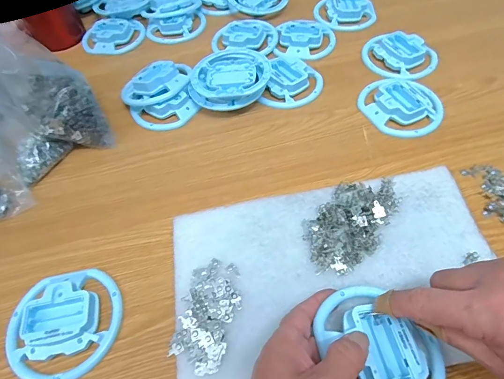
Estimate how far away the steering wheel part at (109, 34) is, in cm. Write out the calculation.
Endpoints: (83, 37), (145, 37)
Actual size ~ 10.3 cm
Size in pixels = 145 - 83 = 62 px
Focal length ~ 350 px
Distance from the camera = focal length * actual size / size in pixels = 350 * 10.3 / 62 = 58.1 cm
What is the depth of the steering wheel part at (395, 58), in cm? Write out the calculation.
Endpoints: (361, 51), (438, 58)
Actual size ~ 11.3 cm
Size in pixels = sqrt((438 - 361)**2 + (58 - 51)**2) = 77 px
Distance from the camera = focal length * actual size / size in pixels = 350 * 11.3 / 77 = 51.4 cm
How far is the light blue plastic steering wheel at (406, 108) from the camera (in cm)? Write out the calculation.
Endpoints: (357, 107), (443, 107)
Actual size ~ 11.2 cm
Size in pixels = 443 - 357 = 86 px
Distance from the camera = focal length * actual size / size in pixels = 350 * 11.2 / 86 = 45.6 cm
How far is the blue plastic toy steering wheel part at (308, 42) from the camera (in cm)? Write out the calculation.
Endpoints: (278, 37), (336, 43)
Actual size ~ 9.0 cm
Size in pixels = sqrt((336 - 278)**2 + (43 - 37)**2) = 58 px
Distance from the camera = focal length * actual size / size in pixels = 350 * 9.0 / 58 = 54.3 cm
